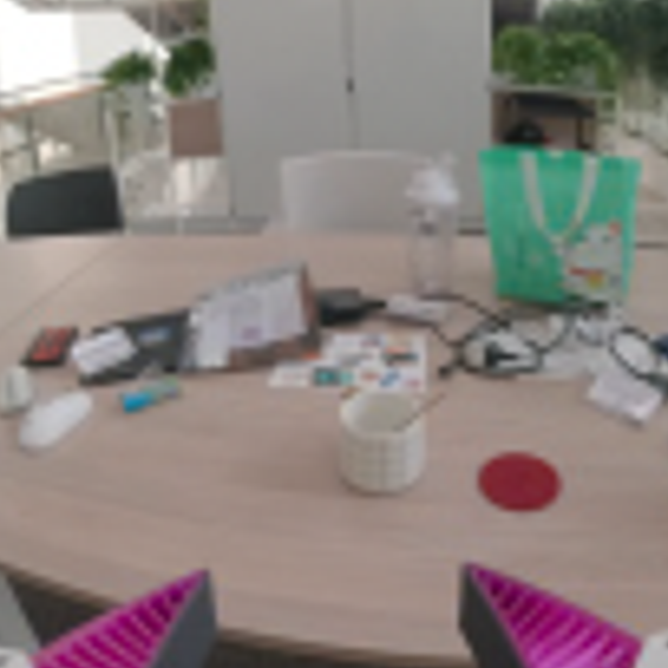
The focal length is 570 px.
table position in the image: (258, 533)
